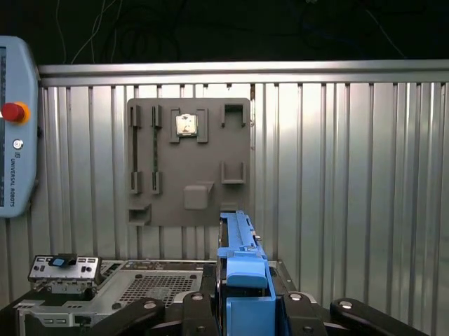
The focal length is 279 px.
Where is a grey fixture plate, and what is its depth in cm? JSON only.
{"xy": [188, 161], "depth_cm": 46.8}
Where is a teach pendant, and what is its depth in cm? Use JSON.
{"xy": [14, 126], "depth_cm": 44.5}
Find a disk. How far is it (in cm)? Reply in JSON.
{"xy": [240, 255], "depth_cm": 13.5}
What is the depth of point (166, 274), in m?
0.422
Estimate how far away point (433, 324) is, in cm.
48.3
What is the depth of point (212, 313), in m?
0.097
